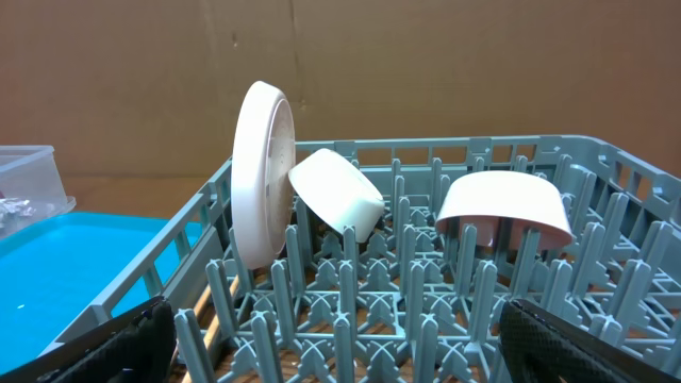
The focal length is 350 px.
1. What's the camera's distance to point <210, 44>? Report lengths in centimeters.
57.1
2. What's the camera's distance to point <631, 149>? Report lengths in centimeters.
57.5
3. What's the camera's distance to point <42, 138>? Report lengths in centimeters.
68.5
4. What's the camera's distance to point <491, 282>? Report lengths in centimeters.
25.5
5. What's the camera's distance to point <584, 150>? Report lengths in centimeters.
46.0
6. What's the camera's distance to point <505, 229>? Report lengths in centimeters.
33.1
